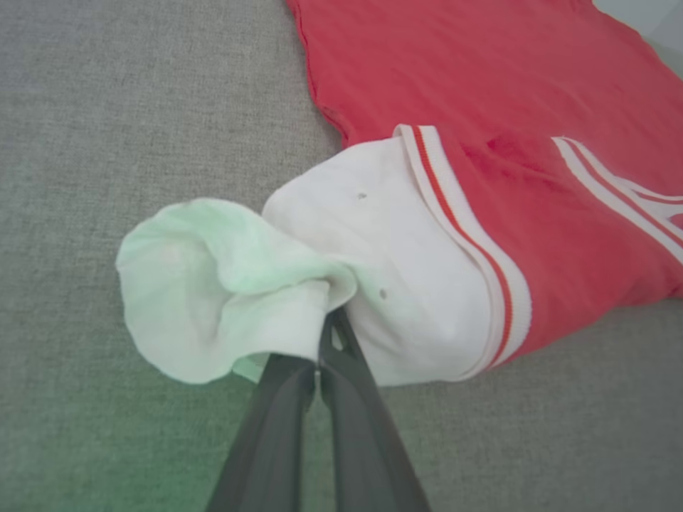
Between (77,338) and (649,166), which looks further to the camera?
(649,166)

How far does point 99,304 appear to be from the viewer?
0.326ft

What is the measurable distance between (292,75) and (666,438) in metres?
0.211

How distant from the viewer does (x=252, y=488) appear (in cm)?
5.2

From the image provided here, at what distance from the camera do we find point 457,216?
0.393 ft

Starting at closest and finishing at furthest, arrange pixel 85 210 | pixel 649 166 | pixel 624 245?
1. pixel 85 210
2. pixel 624 245
3. pixel 649 166

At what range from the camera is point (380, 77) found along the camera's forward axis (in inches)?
6.33

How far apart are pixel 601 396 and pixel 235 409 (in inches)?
5.18

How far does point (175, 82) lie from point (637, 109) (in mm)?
261

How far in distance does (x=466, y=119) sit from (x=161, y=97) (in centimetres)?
13.2

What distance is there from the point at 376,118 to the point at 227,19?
0.092 meters

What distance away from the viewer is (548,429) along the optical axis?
124mm

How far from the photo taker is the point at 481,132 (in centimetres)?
15.8

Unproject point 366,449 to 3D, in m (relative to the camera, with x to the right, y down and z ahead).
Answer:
(0.004, 0.032, 0.059)

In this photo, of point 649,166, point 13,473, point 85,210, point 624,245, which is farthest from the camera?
point 649,166

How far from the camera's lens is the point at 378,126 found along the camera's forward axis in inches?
5.69

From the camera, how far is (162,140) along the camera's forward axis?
0.407ft

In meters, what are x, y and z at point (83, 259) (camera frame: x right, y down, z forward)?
(-0.079, 0.001, 0.102)

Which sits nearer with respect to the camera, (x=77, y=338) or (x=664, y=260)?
(x=77, y=338)

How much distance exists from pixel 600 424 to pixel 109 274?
0.578 feet

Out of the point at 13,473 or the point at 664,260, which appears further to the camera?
the point at 664,260

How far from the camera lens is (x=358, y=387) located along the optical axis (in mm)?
68

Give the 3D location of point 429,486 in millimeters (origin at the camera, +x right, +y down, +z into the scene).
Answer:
(27, 71, 109)
